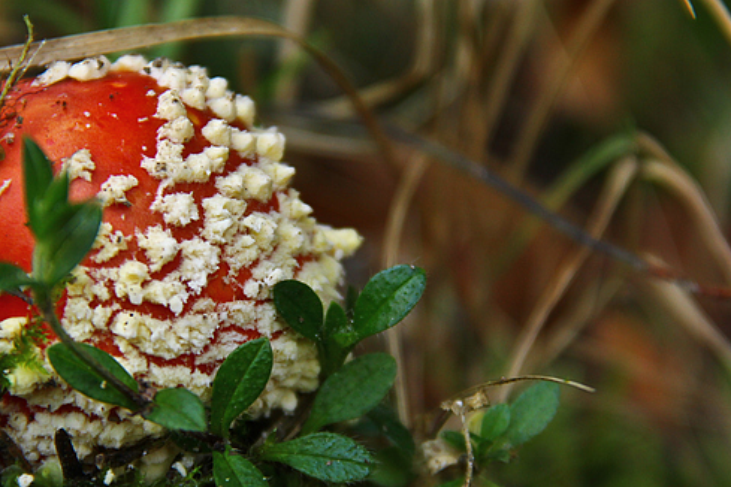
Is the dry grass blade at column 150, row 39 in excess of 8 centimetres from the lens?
yep

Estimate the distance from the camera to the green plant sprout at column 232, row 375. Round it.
approx. 11 centimetres

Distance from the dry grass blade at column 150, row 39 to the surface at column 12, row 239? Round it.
approx. 4 centimetres

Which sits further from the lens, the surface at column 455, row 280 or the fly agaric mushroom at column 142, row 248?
the surface at column 455, row 280

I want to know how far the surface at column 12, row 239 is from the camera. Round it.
approx. 11 centimetres

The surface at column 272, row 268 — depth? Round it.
approx. 12 centimetres

